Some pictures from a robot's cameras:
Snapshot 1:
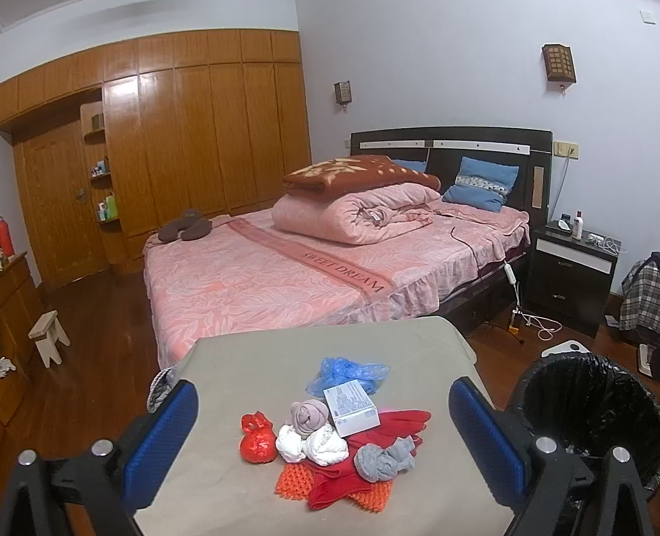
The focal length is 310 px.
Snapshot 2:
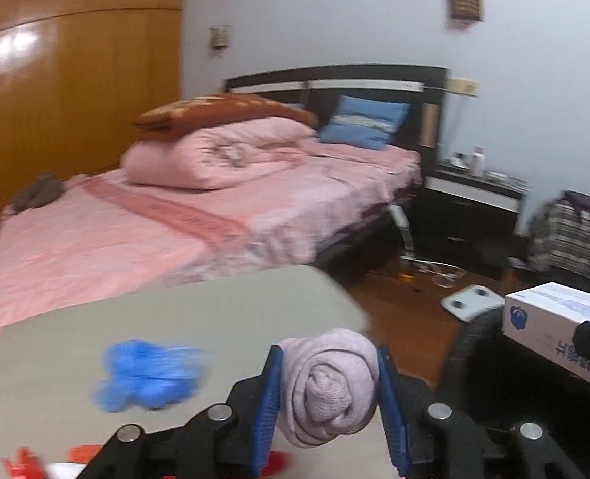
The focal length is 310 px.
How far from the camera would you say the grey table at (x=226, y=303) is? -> Approx. 15.8 inches.
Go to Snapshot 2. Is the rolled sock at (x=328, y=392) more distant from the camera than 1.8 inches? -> Yes.
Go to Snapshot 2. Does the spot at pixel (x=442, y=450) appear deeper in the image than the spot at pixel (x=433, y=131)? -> No.
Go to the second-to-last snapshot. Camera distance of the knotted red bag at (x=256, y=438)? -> Approx. 14.2 inches.
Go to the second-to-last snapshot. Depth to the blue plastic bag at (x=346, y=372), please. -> Approx. 19.2 inches.
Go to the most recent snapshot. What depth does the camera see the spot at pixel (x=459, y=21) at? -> Approx. 50.4 inches.
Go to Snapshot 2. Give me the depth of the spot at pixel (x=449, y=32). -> Approx. 53.1 inches.
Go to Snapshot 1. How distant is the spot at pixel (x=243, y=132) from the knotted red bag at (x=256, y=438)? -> Approx. 132.2 inches.
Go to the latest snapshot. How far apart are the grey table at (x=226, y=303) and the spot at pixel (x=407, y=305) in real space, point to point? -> Approx. 38.4 inches.
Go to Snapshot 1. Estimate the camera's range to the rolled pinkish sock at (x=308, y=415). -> Approx. 13.3 inches.
